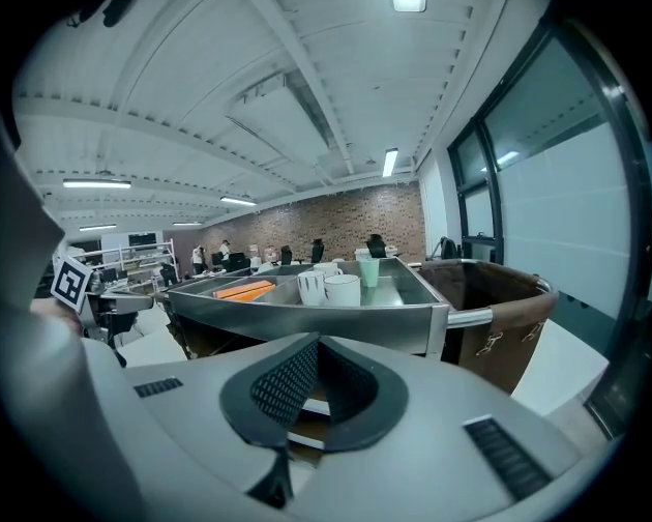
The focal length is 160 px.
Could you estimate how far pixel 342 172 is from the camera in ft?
11.651

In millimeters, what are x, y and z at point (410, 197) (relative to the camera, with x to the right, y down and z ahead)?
(2177, -1624, 3569)

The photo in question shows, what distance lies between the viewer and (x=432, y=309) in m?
0.179

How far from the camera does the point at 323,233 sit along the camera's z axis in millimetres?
4373

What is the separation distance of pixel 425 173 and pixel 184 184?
215.38 inches

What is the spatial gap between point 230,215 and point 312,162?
4.188 meters

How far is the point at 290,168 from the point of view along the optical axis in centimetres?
314.9

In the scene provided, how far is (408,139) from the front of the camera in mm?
2280

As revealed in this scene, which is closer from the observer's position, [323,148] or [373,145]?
[323,148]

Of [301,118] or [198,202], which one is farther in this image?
[198,202]

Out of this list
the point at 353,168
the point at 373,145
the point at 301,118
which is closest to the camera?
the point at 301,118

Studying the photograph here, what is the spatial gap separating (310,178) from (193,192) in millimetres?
3021

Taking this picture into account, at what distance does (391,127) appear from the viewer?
199.0cm

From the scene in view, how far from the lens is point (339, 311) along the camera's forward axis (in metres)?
0.217

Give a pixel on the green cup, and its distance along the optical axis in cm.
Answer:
[368,270], 52.3 cm

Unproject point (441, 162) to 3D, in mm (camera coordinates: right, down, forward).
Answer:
(2110, -1776, 2170)

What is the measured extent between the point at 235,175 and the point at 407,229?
4364 millimetres

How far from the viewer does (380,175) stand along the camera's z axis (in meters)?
3.491
